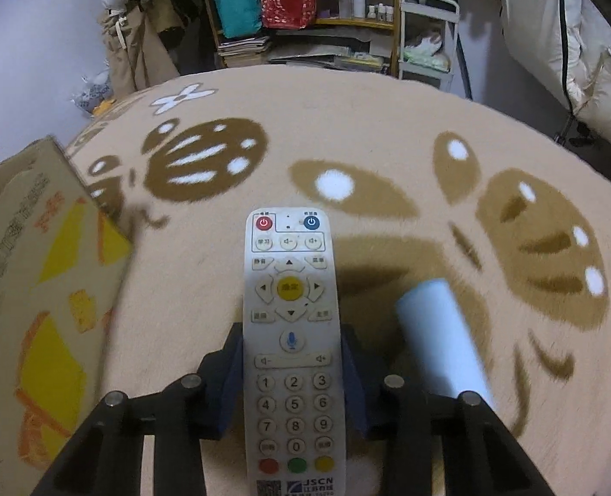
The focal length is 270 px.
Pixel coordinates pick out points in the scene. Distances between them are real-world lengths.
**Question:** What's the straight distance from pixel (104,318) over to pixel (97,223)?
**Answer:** 62 mm

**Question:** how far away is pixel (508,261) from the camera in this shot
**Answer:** 141 mm

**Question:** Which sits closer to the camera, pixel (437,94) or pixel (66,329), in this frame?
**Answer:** pixel (66,329)

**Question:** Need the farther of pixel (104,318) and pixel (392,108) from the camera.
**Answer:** pixel (392,108)

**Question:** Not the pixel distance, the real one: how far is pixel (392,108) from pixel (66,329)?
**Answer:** 326 mm

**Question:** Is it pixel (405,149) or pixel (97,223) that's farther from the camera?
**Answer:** pixel (405,149)

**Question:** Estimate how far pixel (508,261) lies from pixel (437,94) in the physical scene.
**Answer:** 250 mm

